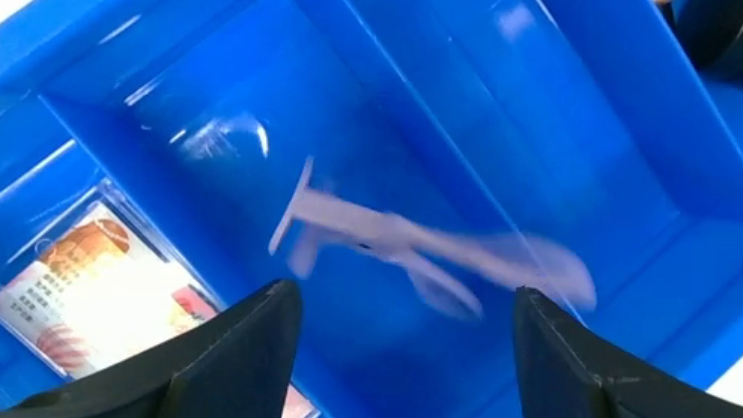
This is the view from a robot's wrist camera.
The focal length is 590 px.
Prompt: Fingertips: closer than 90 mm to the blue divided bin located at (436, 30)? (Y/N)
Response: N

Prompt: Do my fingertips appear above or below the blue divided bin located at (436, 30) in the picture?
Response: below

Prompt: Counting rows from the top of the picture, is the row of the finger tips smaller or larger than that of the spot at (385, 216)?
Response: larger

